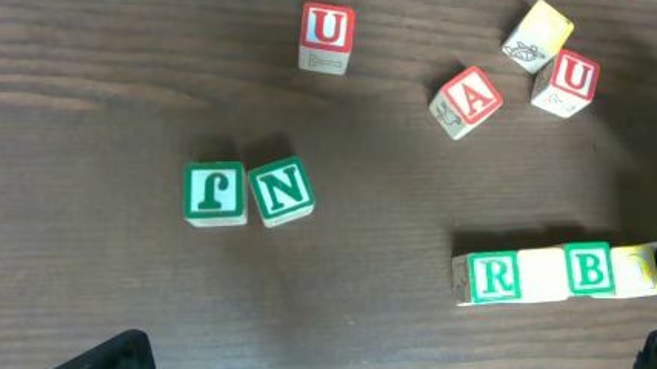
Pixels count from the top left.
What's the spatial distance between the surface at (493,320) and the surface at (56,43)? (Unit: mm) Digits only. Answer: 309
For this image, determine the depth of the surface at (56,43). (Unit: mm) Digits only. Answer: 314
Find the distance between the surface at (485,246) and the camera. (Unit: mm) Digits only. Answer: 306
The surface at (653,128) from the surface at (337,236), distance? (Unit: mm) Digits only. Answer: 242
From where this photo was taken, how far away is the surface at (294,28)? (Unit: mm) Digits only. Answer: 328
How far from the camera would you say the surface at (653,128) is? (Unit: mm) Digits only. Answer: 334
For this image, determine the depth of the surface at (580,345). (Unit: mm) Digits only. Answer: 297
